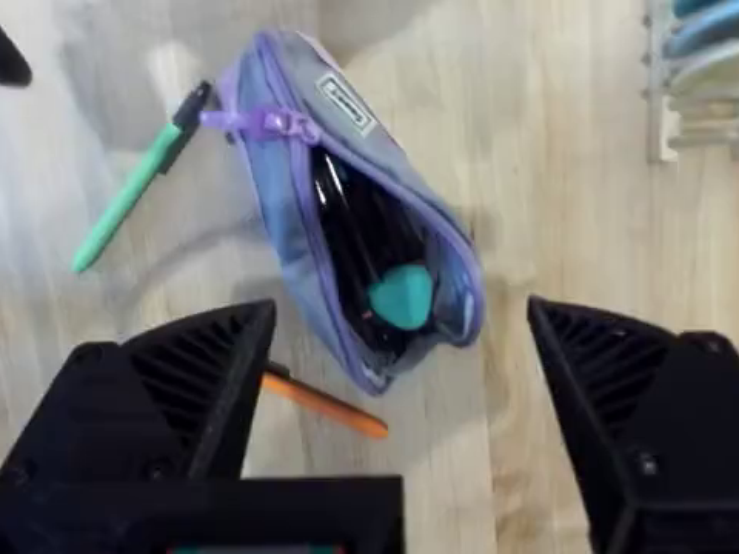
**Quick question, how long is the bag? A rough figure will do.**
21 centimeters

**What gripper opening do I need for the bag? A rough figure will do.**
9 centimeters

**Estimate the camera's range to the orange pen seen at <280, 383>. A rough figure will do.**
38 centimeters

**What's the depth to the bag? A rough figure will do.**
28 centimeters

